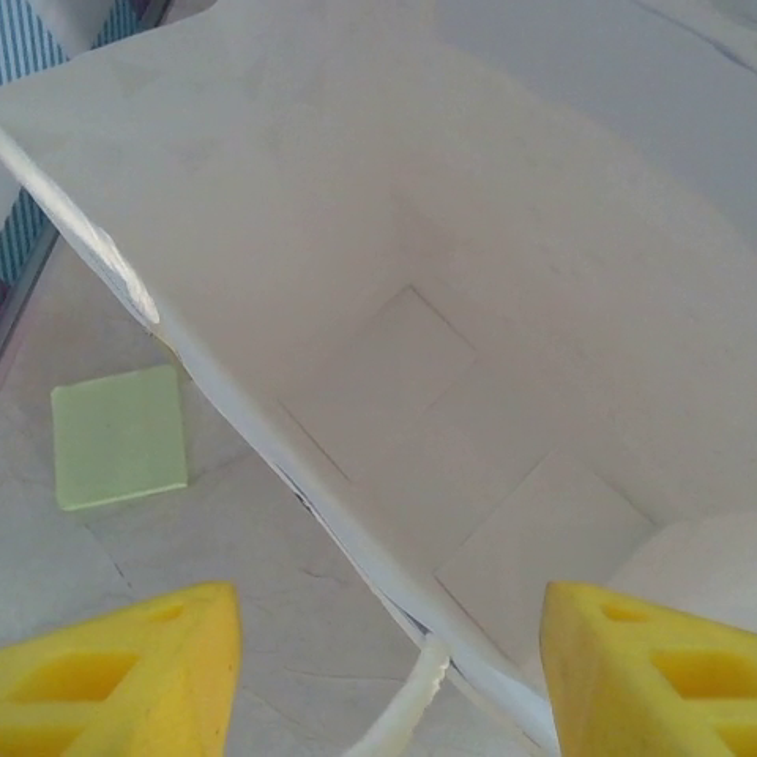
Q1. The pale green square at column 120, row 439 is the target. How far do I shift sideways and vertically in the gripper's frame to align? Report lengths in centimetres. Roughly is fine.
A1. left: 16 centimetres, down: 13 centimetres

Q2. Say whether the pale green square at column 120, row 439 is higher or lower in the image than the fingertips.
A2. higher

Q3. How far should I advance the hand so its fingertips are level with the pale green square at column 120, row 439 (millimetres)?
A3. 260 millimetres

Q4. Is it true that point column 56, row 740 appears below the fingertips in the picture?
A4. yes

